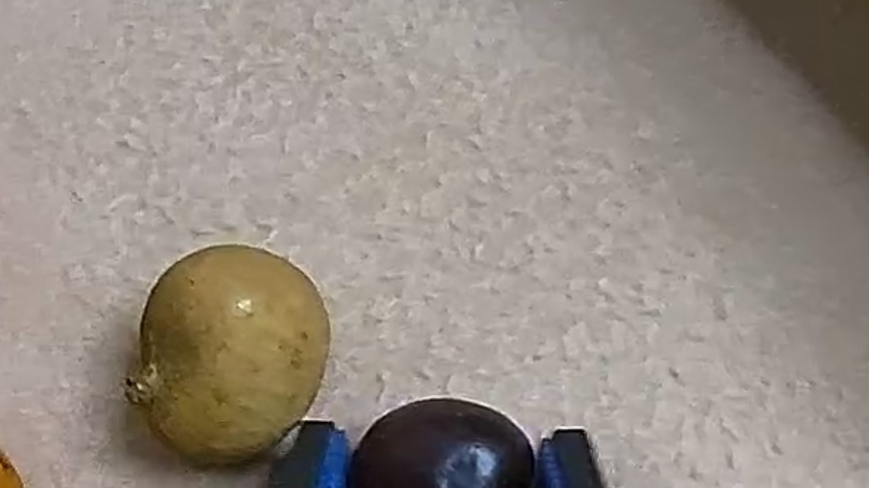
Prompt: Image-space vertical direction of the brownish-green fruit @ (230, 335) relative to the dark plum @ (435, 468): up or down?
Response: up

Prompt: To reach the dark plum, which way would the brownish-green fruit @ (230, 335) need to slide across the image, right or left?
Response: right

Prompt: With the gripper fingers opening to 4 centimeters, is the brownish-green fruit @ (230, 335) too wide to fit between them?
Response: Nope

